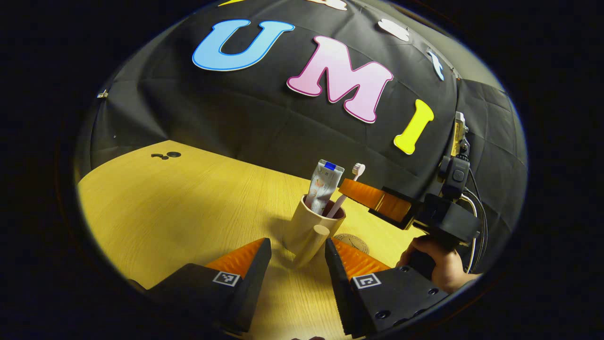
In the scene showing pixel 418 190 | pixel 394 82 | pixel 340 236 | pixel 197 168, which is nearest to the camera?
pixel 340 236

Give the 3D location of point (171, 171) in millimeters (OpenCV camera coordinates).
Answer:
(-332, -10, 281)

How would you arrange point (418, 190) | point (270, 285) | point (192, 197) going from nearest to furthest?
1. point (270, 285)
2. point (192, 197)
3. point (418, 190)

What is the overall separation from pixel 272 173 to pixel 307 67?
16.66 inches

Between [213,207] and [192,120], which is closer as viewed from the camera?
[213,207]

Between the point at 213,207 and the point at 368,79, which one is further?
the point at 368,79

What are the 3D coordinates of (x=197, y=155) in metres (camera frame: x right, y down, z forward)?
(-0.351, -0.072, 0.420)

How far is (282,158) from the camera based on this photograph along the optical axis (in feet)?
1.761

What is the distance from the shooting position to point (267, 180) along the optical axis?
1.496 feet

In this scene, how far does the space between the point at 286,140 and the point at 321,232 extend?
0.407m

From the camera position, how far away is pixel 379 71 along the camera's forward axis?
14.84 inches

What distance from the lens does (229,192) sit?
1.043 ft

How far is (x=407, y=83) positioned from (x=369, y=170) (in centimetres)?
48.7

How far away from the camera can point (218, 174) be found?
373 mm

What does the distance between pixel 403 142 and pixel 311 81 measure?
477 mm

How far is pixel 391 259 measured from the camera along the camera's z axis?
25.5cm

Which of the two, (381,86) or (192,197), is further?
(381,86)

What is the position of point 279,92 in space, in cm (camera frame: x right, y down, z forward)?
(-6.5, -28.2, 39.6)

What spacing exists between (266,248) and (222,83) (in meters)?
0.504

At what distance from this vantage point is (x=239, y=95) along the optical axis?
37.9cm

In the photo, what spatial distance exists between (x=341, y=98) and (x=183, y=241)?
1.867ft

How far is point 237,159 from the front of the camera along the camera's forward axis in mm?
519

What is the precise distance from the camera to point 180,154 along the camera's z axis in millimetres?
378
